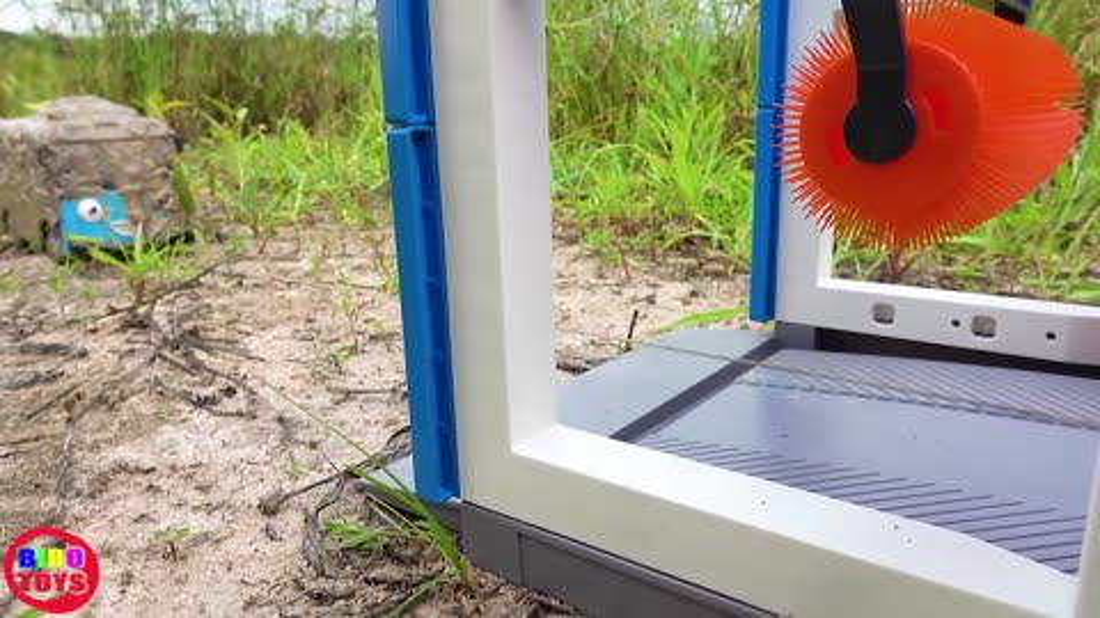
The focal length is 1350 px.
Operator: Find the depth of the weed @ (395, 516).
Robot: Depth: 63 cm.
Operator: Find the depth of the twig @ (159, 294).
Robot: Depth: 91 cm.
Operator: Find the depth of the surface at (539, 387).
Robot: Depth: 59 cm.
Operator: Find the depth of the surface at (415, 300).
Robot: Depth: 58 cm.
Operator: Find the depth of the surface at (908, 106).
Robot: Depth: 51 cm.
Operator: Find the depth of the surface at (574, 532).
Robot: Depth: 57 cm.
